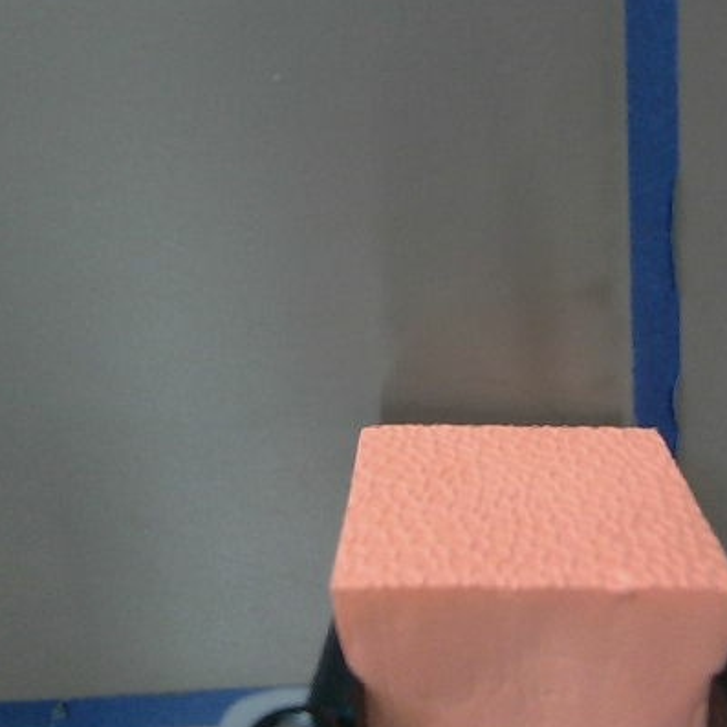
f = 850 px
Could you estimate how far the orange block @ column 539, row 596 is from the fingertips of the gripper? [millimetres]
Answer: 48 mm
